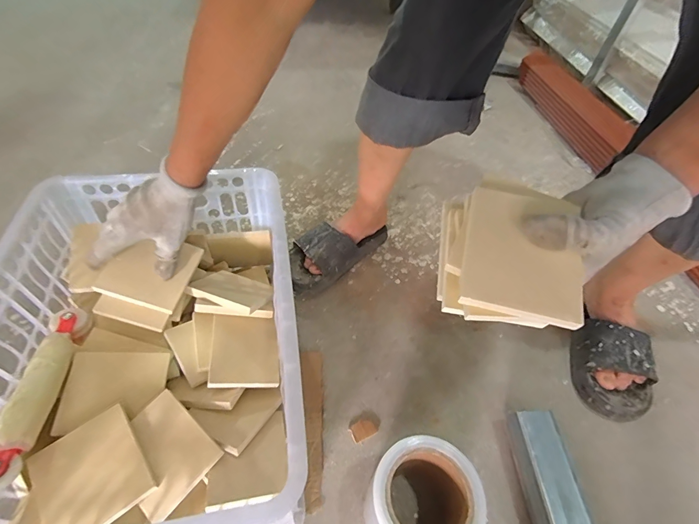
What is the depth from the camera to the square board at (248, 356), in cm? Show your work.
Edges: (243, 317), (243, 387)
Real span across the view ≈ 8.7 cm
Apparent span = 387 - 317 = 70 px
Focal length ≈ 360 px
Depth = focal length × real span / apparent span = 360 × 8.7 / 70 = 44.7 cm
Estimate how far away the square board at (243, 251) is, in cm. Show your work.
Edges: (209, 249), (272, 246)
Real span across the view ≈ 10.4 cm
Apparent span = √((272 - 209)² + (249 - 246)²) = 63 px
Depth = focal length × real span / apparent span = 360 × 10.4 / 63 = 59.4 cm
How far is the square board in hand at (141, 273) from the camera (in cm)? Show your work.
Edges: (103, 266), (184, 290)
Real span across the view ≈ 10.8 cm
Apparent span = √((184 - 103)² + (290 - 266)²) = 84 px
Depth = focal length × real span / apparent span = 360 × 10.8 / 84 = 46.3 cm
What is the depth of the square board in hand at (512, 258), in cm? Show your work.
Edges: (528, 195), (528, 320)
Real span across the view ≈ 9.0 cm
Apparent span = 320 - 195 = 125 px
Depth = focal length × real span / apparent span = 360 × 9.0 / 125 = 25.9 cm
